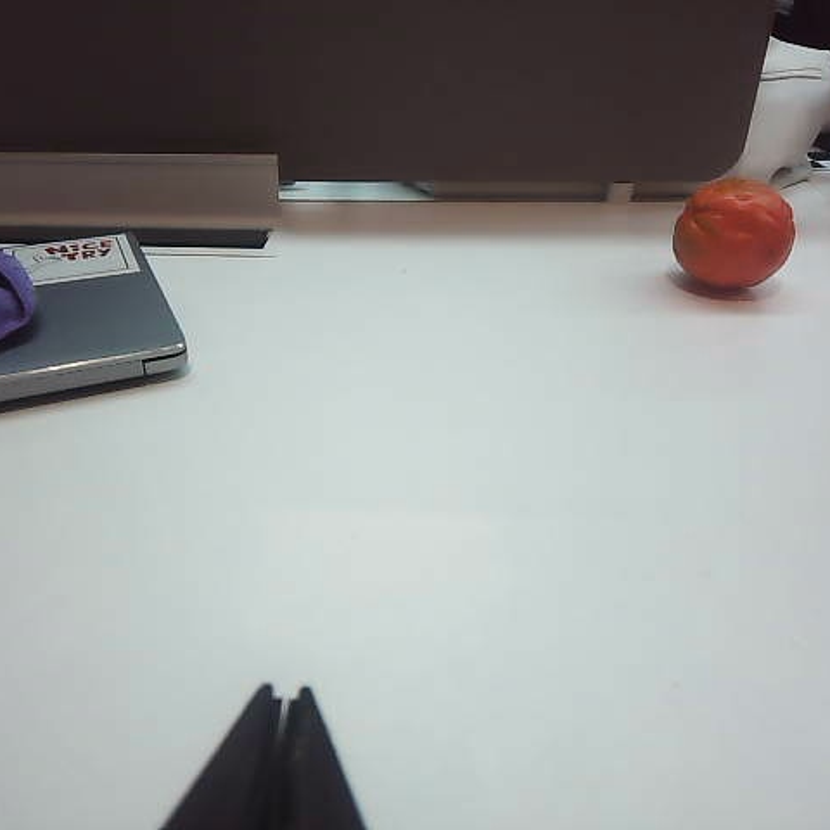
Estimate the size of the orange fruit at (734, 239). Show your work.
Real span ≈ 7.4 cm
Opposite edges: (734, 178), (734, 287)
Span in pixels = 287 - 178 = 109 px
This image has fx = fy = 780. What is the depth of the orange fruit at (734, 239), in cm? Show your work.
Depth = focal length · real span / span in pixels = 780 · 7.4 / 109 = 53.0 cm
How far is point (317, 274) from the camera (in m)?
0.61
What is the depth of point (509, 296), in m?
0.56
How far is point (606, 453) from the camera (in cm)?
39.4
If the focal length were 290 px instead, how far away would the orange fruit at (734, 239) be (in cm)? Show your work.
Depth = focal length · real span / span in pixels = 290 · 7.4 / 109 = 19.7 cm
